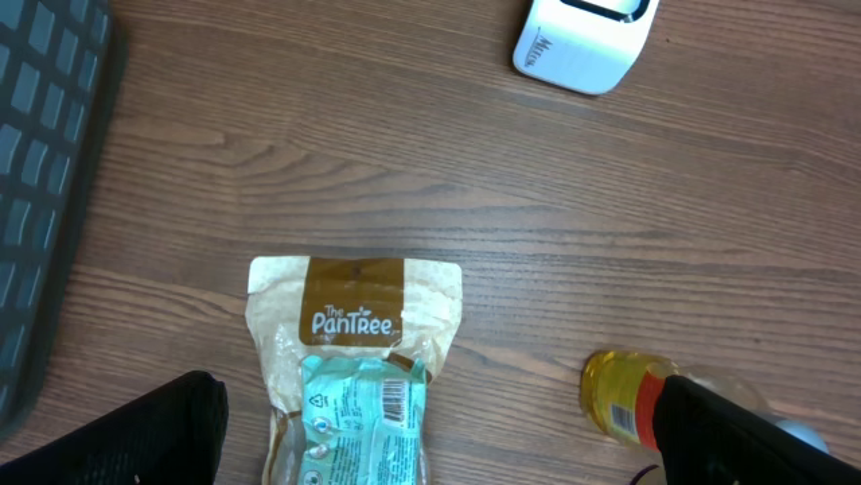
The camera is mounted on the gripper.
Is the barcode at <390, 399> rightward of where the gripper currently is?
No
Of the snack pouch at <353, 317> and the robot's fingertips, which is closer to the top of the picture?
The snack pouch at <353, 317>
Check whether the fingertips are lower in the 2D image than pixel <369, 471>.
No
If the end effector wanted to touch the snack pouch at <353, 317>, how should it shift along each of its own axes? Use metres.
0.053 m left / 0.103 m down / 0.174 m forward
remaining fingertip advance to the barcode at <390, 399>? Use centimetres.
~12.8 cm
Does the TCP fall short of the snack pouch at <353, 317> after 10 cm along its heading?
Yes
